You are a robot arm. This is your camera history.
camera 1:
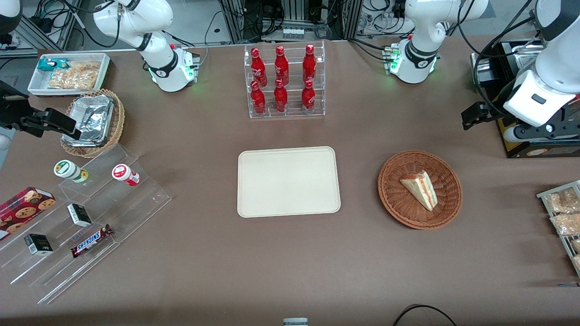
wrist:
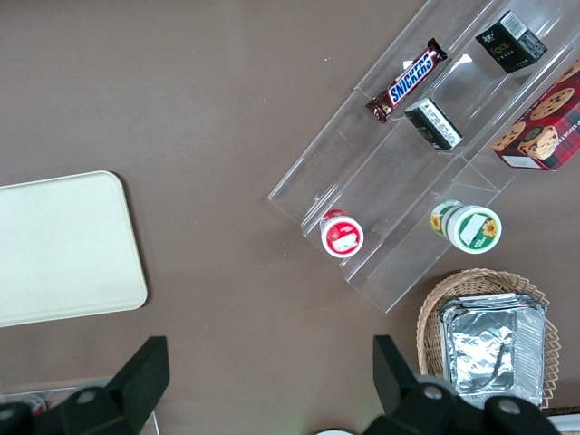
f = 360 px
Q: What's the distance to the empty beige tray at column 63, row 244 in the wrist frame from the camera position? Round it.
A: Approximately 63 centimeters
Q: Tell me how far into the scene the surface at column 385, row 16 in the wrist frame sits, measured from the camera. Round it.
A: Approximately 55 centimeters
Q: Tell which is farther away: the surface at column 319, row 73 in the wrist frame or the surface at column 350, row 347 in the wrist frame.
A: The surface at column 350, row 347 in the wrist frame
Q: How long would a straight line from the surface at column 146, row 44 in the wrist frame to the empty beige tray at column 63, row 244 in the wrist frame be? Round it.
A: Approximately 37 centimeters
